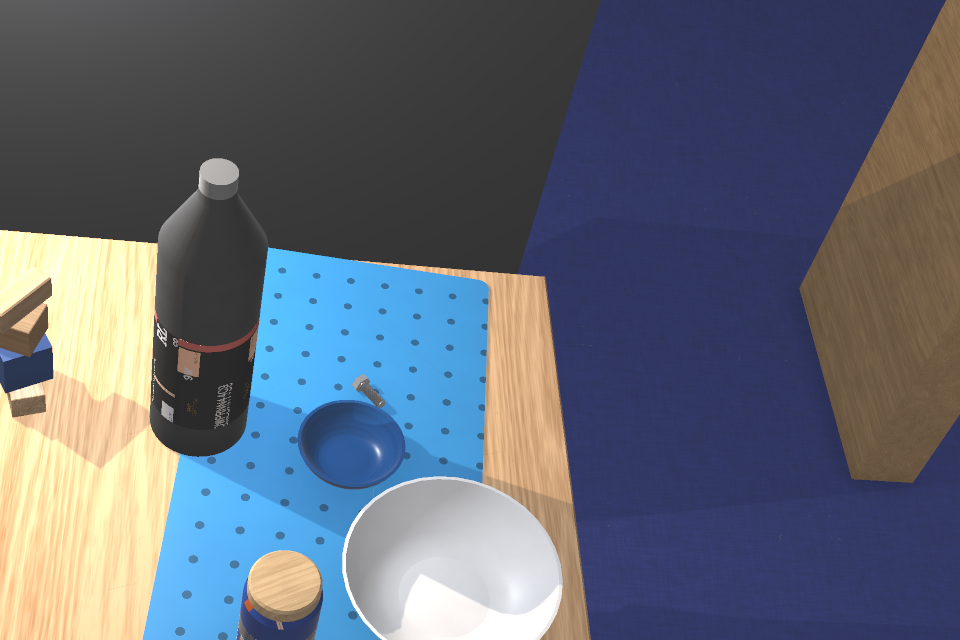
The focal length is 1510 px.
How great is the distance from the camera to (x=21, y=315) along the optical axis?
1.293 metres

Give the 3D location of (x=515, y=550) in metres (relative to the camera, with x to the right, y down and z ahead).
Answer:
(0.031, 0.203, 1.330)

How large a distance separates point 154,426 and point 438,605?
30.4cm

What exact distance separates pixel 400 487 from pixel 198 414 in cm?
18.7

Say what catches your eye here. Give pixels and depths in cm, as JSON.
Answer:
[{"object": "bottle", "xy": [206, 316], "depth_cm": 121.9}, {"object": "bolt", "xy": [368, 390], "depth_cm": 143.2}]

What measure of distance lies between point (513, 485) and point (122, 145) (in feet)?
1.865

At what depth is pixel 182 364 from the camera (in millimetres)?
1267

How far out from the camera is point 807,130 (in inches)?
118.87

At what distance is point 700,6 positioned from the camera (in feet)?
10.617

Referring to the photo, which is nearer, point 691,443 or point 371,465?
point 371,465

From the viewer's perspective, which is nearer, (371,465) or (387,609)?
(387,609)

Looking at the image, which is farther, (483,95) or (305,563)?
(483,95)

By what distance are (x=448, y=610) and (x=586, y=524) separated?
39.18 inches

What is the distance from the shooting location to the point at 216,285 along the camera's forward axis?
3.912 ft

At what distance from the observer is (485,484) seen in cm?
140.3

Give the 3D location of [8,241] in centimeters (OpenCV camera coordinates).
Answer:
(-46.5, -7.7, 148.9)

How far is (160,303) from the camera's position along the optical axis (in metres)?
1.238

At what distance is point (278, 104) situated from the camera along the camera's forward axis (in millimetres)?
1575
